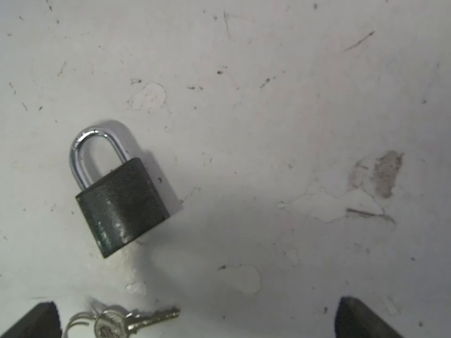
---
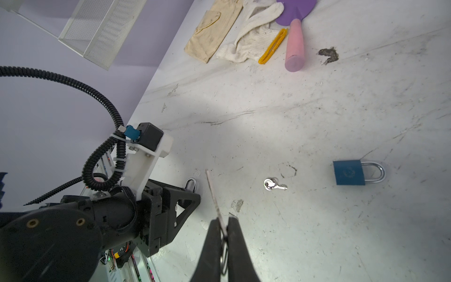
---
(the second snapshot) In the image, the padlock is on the right.
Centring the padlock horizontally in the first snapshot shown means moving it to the right.
